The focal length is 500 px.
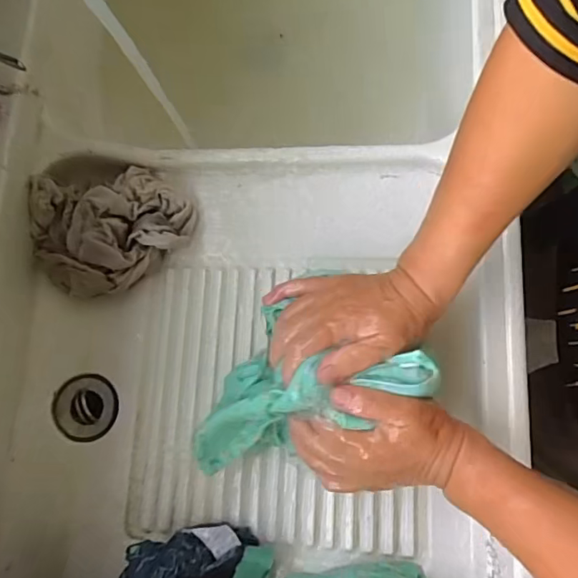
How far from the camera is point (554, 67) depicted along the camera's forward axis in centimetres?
27.9

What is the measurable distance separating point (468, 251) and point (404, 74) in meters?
0.473

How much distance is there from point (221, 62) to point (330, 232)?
14.10 inches

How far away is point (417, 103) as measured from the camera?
73.6 centimetres

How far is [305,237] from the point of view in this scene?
1.664 feet

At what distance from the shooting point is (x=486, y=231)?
1.141ft

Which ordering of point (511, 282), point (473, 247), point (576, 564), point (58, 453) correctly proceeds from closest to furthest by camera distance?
point (576, 564) → point (473, 247) → point (511, 282) → point (58, 453)

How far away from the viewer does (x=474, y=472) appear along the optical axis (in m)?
0.345

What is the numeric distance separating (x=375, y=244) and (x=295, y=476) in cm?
23.5

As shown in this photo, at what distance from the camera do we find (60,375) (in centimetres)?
51.4

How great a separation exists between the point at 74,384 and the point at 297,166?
0.322 m

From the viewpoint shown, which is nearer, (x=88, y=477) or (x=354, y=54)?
(x=88, y=477)

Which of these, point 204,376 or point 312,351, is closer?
point 312,351

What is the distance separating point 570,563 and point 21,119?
57.1 centimetres

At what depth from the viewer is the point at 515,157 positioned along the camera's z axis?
0.314 meters

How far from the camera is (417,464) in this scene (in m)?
0.366

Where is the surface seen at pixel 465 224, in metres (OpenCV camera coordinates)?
(0.124, -0.045, 0.348)

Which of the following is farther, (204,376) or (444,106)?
(444,106)

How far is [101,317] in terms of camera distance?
52.0 centimetres

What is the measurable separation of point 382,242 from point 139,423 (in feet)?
0.988

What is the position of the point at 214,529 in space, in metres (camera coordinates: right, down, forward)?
(-0.066, 0.214, 0.442)

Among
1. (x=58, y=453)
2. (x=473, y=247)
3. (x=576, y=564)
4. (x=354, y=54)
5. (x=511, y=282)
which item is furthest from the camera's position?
(x=354, y=54)

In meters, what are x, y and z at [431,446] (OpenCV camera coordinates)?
(0.103, 0.113, 0.359)
